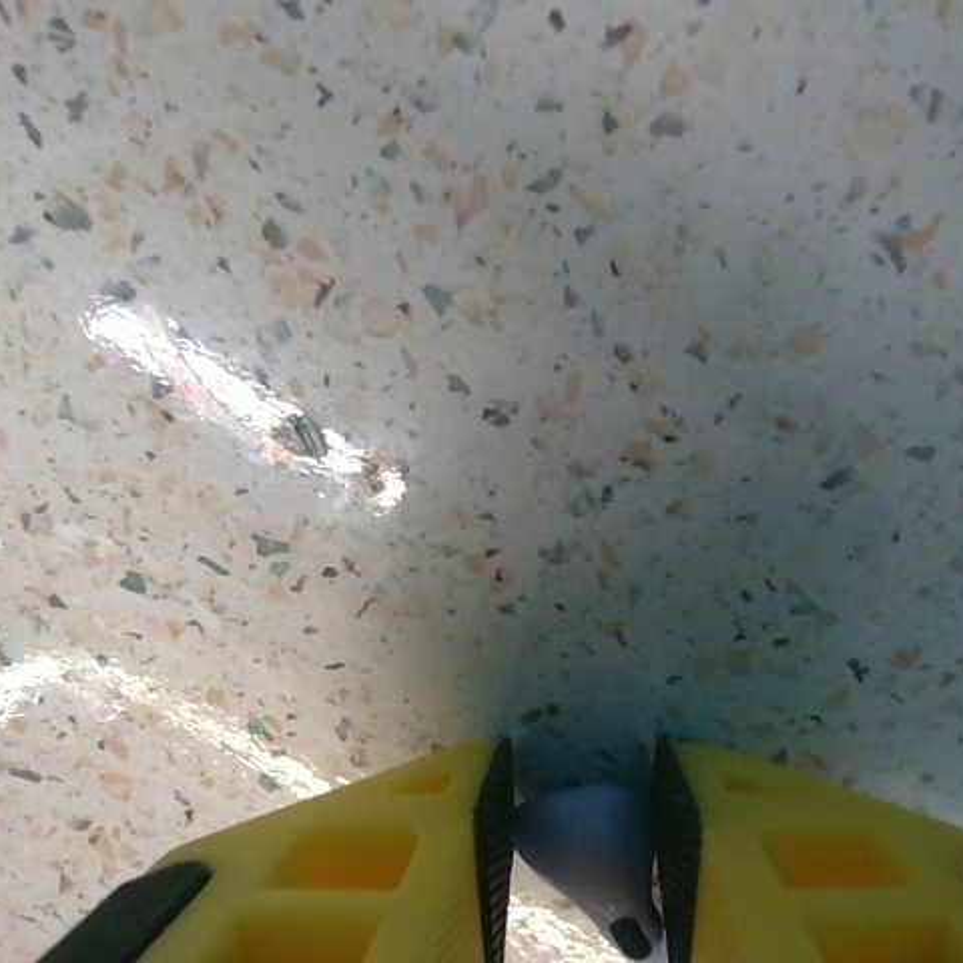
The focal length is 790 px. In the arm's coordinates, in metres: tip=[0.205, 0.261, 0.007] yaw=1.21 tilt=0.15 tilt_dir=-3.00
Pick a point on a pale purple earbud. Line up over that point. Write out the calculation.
Pale purple earbud: pixel (588, 855)
Where the gripper would land: (584, 781)
Error right in the image ≈ 0.002 m
Error up in the image ≈ -0.005 m
Image right, in the arm's axes = (cos(yaw), sin(yaw)) = (cos(1.21), sin(1.21)) = (0.353, 0.936)
Image up, in the arm's axes = (-sin(yaw), cos(yaw)) = (-0.936, 0.353)
Move = error right · image right + error up · image up = 0.002 · (0.353, 0.936) + (-0.005) · (-0.936, 0.353) = (0.005, 0.000) m
Target = tip + move = (0.205, 0.261) + (0.005, 0.000) = (0.210, 0.261) m
Distance to move = √(0.005² + 0.000²) = 0.005 m
Lined up before moving (within 0.02 m)? 0.005 < 0.02, so yes
